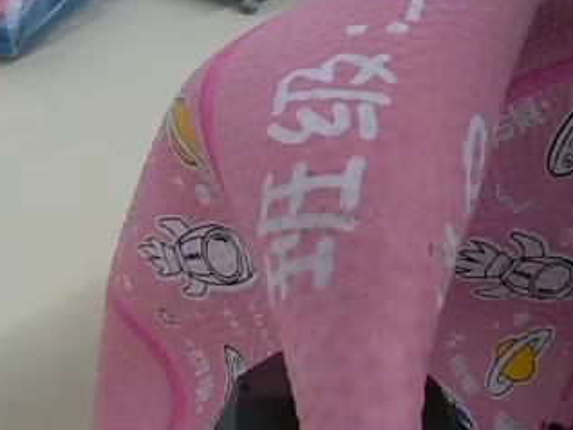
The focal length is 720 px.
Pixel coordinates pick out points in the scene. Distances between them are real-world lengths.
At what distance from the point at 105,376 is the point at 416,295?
3.86 inches

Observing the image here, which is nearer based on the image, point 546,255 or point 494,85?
point 494,85

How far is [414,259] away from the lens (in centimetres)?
6.3

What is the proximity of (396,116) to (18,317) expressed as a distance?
0.214 meters

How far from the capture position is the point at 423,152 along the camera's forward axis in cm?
6.8

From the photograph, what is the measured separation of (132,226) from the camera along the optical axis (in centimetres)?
12.9

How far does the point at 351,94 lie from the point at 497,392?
0.115 metres

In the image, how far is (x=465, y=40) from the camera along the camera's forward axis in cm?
8.0

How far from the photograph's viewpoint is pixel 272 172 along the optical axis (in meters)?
0.071

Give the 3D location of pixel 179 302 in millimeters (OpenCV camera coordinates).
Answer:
(-19, 16, 127)

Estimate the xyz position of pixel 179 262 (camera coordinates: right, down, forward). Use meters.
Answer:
(-0.018, 0.008, 0.123)

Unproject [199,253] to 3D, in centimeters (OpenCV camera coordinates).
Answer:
(-1.5, 0.7, 12.0)

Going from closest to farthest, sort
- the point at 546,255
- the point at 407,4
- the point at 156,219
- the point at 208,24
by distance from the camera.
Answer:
the point at 407,4 < the point at 156,219 < the point at 546,255 < the point at 208,24

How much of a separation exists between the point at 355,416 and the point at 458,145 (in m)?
0.029

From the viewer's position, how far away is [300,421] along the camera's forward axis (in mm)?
63

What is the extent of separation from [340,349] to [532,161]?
9.4 centimetres

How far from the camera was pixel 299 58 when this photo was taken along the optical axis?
0.080 metres

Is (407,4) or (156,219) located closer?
(407,4)

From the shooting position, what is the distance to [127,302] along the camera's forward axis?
0.441ft

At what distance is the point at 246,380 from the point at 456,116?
0.112 feet

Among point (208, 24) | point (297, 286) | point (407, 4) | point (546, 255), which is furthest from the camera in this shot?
point (208, 24)

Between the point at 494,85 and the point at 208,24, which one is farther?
the point at 208,24

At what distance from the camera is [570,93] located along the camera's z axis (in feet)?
0.424
